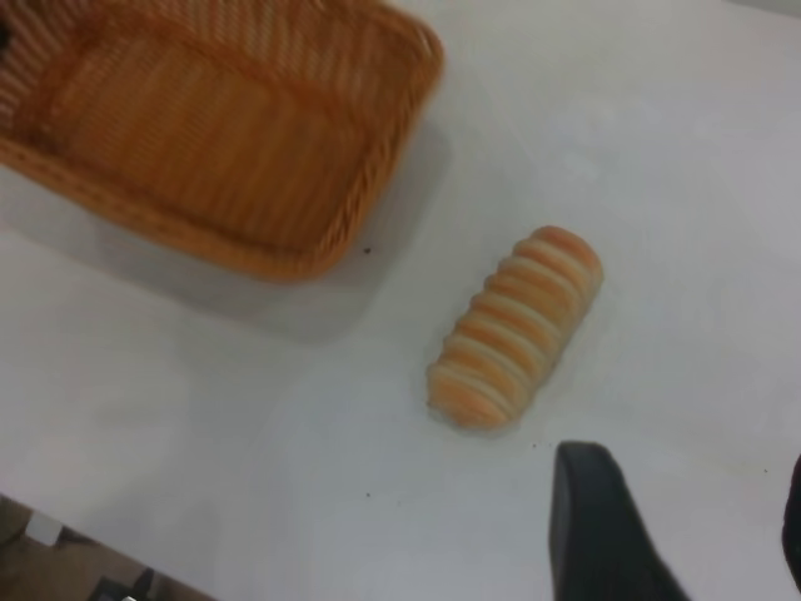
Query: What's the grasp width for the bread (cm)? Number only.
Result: 6.3
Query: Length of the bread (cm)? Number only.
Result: 14.3
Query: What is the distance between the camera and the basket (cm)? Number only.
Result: 45.5
